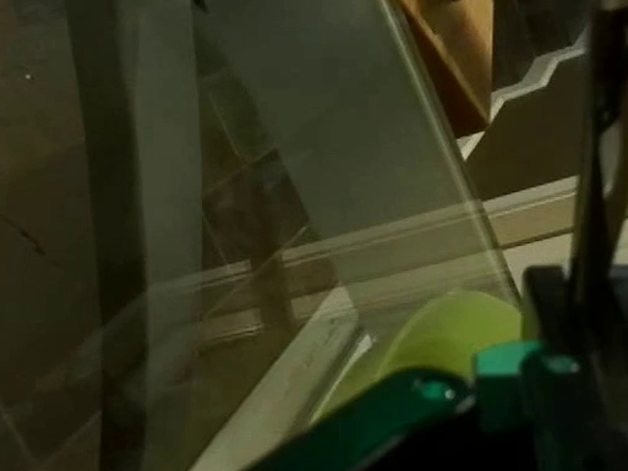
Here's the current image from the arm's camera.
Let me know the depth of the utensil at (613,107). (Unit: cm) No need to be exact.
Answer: 12 cm
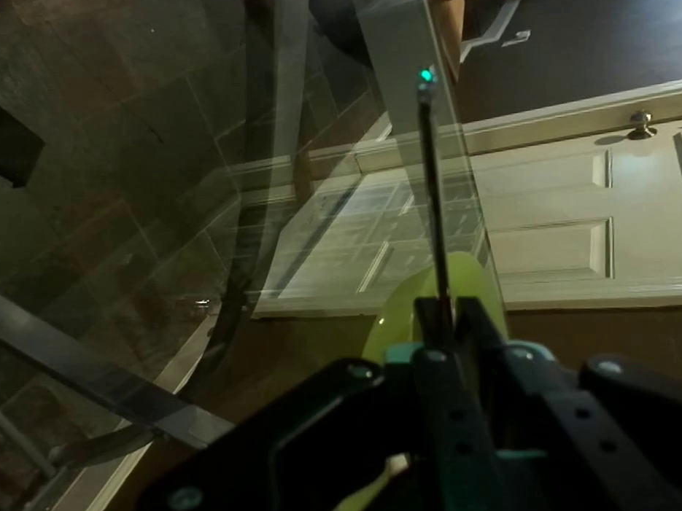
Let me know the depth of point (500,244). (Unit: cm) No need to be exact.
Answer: 115 cm
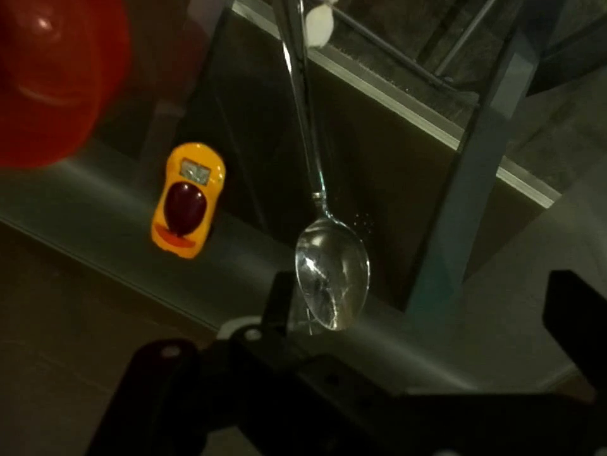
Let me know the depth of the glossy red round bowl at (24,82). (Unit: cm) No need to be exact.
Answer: 25 cm
